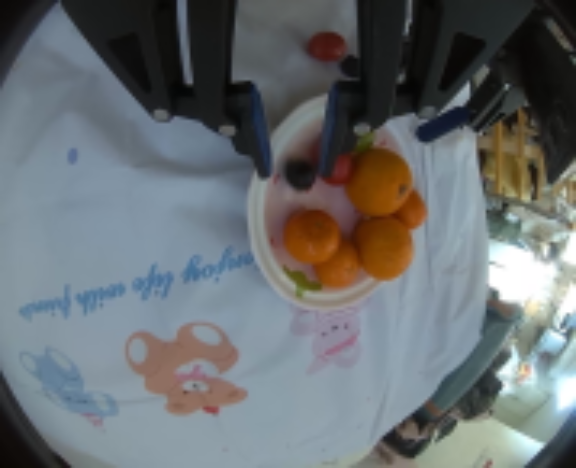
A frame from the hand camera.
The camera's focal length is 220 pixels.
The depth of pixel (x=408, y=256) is 0.18 metres.
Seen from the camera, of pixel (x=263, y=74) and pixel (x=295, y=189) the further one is pixel (x=295, y=189).
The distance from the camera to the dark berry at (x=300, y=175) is 0.16 metres.
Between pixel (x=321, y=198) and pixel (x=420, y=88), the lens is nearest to pixel (x=420, y=88).
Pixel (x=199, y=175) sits 0.13 metres from the camera.
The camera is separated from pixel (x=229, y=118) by 0.07 metres.
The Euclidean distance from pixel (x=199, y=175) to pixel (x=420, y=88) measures 0.13 metres.
